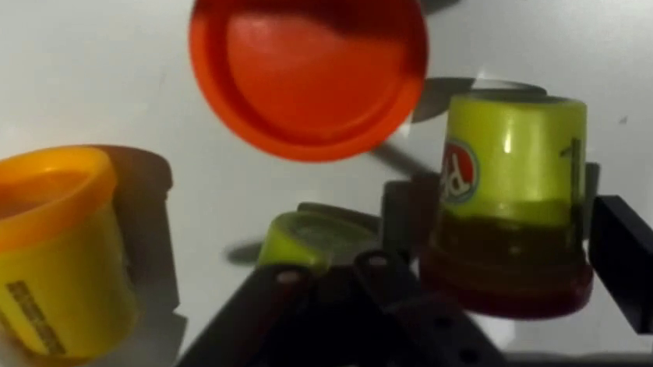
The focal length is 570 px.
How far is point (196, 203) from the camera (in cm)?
19.3
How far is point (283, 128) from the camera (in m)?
0.13
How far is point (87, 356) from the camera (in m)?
0.17
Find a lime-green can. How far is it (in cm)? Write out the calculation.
Pixel: (513, 162)
Opposite edges: (439, 203), (590, 203)
Apparent size = 590 - 439 = 151 px
Real size ≈ 4.2 cm
Distance = focal length * real size / apparent size = 570 * 4.2 / 151 = 15.9 cm
